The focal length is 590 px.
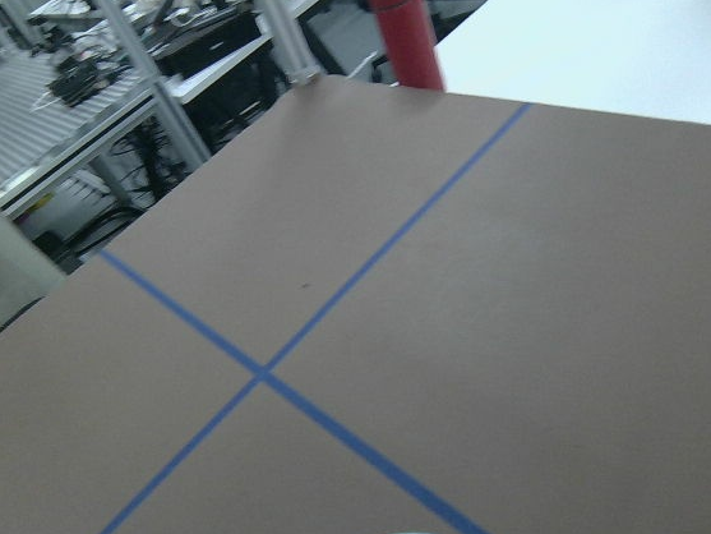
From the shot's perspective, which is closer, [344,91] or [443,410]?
[443,410]

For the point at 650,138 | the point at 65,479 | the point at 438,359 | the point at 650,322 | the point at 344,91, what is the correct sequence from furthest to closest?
the point at 344,91 > the point at 650,138 > the point at 65,479 > the point at 438,359 > the point at 650,322

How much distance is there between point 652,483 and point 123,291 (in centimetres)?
56.3

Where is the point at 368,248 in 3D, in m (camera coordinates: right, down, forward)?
(0.013, -0.018, 0.584)

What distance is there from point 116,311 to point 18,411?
13.7 cm

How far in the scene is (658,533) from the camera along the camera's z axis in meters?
0.322

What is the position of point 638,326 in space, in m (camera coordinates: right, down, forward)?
(0.202, 0.042, 0.418)

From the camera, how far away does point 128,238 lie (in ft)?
2.499

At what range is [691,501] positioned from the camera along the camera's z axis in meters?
0.328

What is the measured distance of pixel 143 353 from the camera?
58.9 centimetres

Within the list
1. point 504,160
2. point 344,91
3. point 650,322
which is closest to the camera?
point 650,322

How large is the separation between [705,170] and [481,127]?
0.238 metres

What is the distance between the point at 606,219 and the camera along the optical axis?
50.1 centimetres

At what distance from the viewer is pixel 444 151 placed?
0.656 meters

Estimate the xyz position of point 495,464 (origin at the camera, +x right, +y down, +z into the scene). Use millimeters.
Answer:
(92, 129, 383)

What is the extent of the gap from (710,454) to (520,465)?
110 millimetres

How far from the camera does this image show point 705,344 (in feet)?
1.282

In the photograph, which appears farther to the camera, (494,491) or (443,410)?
(443,410)

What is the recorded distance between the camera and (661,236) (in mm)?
467

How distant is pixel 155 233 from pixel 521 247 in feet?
1.508

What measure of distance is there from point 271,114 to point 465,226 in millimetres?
431

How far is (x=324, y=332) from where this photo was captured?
1.712 feet
